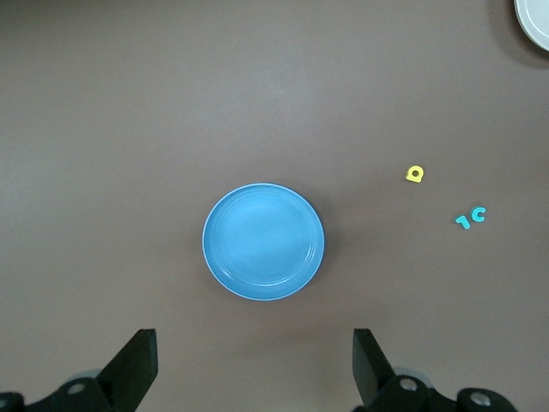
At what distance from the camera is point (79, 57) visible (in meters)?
0.513

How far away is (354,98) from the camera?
0.518 meters

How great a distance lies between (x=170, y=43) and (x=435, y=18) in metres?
0.403

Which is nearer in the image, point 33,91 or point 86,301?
point 33,91

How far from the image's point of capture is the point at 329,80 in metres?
0.513

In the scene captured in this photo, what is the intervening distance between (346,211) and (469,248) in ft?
0.729

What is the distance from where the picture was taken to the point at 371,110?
52.1cm

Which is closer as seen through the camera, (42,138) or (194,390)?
(42,138)

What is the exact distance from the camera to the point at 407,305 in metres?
0.582

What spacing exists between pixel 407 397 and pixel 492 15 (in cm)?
59.6

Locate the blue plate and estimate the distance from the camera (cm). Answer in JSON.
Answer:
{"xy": [263, 242], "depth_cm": 56.0}

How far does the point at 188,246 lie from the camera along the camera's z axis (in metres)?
0.569

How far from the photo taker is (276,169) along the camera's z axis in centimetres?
54.1

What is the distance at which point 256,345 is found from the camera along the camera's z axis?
602 mm

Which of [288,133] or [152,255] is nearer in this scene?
[288,133]

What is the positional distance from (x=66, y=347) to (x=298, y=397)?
1.446 ft

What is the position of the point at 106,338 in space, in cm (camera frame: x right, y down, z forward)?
(-31.2, 23.6, 60.5)

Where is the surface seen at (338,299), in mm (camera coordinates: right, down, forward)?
(107, 158, 582)
